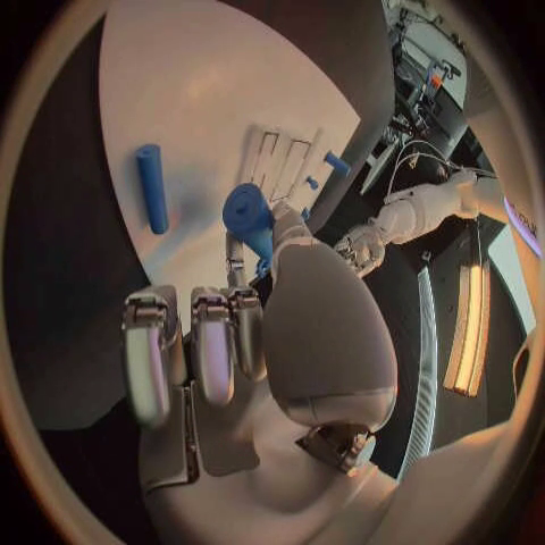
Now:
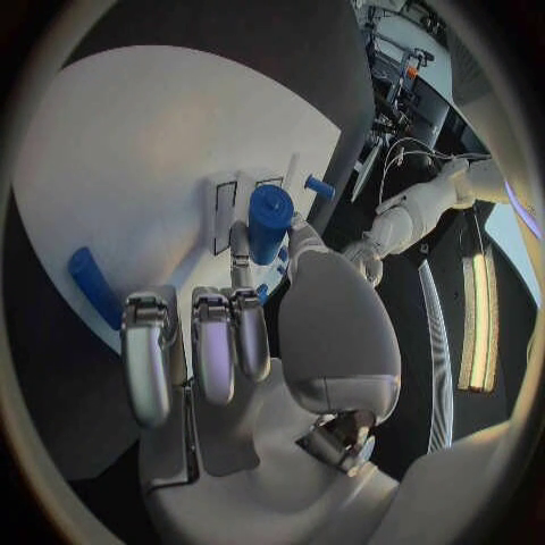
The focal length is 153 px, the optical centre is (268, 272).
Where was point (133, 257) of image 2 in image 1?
[185, 172]
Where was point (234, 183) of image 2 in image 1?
[276, 135]
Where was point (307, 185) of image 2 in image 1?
[326, 159]
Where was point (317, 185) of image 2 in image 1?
[335, 161]
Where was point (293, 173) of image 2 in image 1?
[316, 145]
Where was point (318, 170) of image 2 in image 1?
[337, 148]
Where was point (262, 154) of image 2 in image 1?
[297, 120]
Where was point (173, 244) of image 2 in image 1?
[217, 173]
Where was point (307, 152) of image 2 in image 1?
[330, 129]
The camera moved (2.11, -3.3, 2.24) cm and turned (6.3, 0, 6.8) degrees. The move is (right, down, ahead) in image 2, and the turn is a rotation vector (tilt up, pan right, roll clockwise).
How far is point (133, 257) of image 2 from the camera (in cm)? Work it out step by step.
Match in image 1: (185, 172)
Lens distortion: too large to triangulate
Depth by eye ~ 7.7 cm
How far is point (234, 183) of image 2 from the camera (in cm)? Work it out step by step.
Match in image 1: (276, 135)
Lens distortion: too large to triangulate
Depth by eye ~ 10.3 cm
